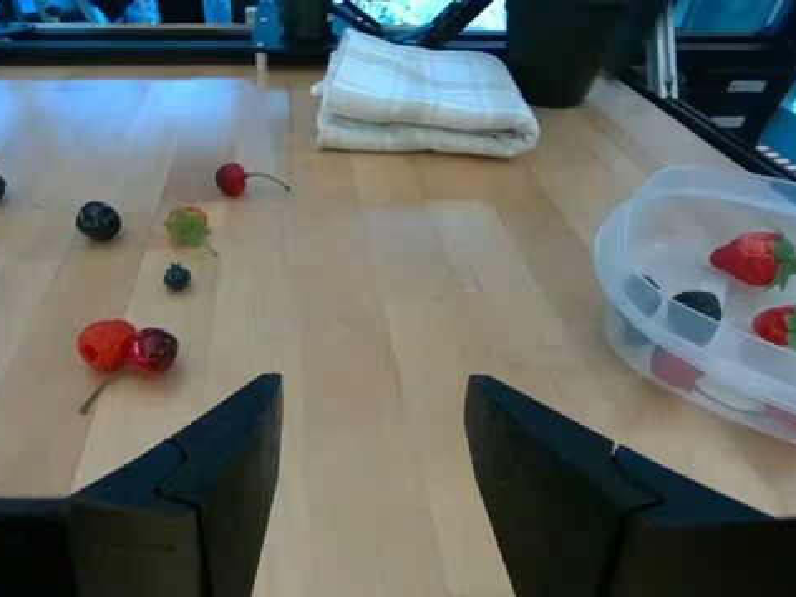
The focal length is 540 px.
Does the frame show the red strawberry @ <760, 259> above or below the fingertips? Above
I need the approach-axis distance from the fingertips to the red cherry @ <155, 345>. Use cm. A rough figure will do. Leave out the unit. 13
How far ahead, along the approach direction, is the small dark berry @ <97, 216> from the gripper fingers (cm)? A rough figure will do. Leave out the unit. 23
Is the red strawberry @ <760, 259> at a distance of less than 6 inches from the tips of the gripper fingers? No
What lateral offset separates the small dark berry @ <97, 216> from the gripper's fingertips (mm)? 152 to the left
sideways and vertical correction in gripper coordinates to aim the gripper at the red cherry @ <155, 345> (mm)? 90 to the left; 47 down
